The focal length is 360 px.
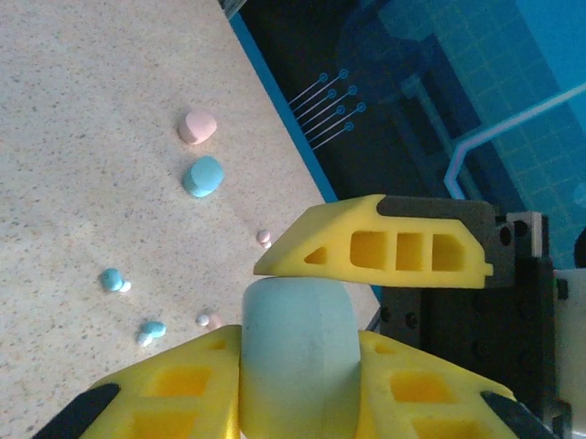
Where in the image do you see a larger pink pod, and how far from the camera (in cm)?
(197, 127), 47.8 cm

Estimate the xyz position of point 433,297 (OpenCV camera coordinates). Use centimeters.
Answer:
(5.7, 3.2, 14.4)

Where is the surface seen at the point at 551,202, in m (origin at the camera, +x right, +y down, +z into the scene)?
(0.415, -0.026, 0.565)

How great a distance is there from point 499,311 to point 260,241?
41.0cm

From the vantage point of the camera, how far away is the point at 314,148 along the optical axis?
754 millimetres

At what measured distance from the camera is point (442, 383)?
0.07 metres

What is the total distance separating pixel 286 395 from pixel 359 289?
2.021 ft

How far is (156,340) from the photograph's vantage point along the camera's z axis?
0.35 m

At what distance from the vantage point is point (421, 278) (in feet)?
0.33

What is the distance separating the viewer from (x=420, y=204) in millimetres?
102

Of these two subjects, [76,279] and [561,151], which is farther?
[561,151]

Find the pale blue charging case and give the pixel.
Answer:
(298,384)

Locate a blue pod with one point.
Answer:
(202, 176)

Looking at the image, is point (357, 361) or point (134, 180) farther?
point (134, 180)

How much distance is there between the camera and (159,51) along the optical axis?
517mm

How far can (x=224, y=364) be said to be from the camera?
7.1 centimetres

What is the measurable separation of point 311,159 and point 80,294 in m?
0.52

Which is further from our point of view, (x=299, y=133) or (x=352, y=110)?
(x=299, y=133)

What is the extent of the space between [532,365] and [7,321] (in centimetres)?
33.8

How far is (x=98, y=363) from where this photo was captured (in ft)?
1.00
